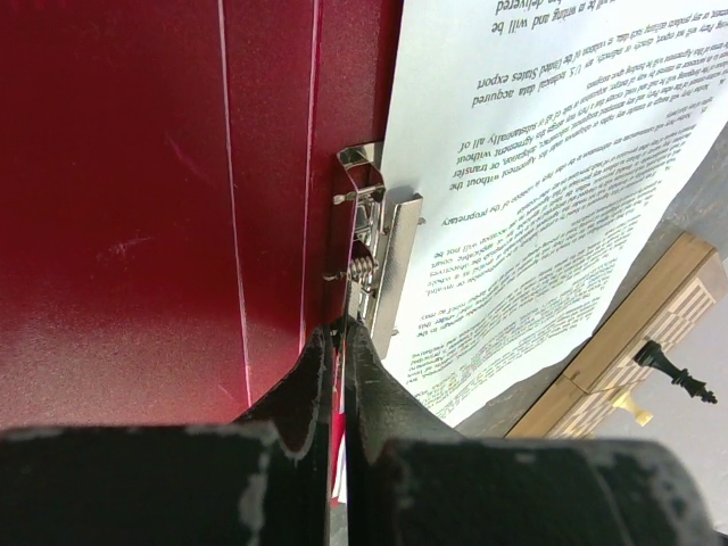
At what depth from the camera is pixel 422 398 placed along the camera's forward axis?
22.0 centimetres

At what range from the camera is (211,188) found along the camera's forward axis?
9.5cm

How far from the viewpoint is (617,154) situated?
0.647 feet

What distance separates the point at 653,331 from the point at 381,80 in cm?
40.1

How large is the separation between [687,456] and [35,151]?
0.766 m

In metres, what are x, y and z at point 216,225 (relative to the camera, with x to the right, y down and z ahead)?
(-0.031, -0.010, 0.101)

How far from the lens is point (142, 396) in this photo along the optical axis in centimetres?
11.9

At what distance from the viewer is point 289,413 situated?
81mm

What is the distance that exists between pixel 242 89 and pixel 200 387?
0.080m

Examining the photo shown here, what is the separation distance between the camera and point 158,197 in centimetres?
8.9

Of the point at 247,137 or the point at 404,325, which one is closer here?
the point at 247,137

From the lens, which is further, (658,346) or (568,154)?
(658,346)

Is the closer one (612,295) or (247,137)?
(247,137)

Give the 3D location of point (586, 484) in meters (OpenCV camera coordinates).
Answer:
(0.014, 0.013, 0.032)

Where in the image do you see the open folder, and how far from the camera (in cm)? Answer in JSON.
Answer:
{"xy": [59, 229], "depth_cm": 8.1}

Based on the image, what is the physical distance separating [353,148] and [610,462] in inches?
3.49

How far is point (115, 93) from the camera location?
0.242ft

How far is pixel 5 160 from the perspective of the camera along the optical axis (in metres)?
0.070
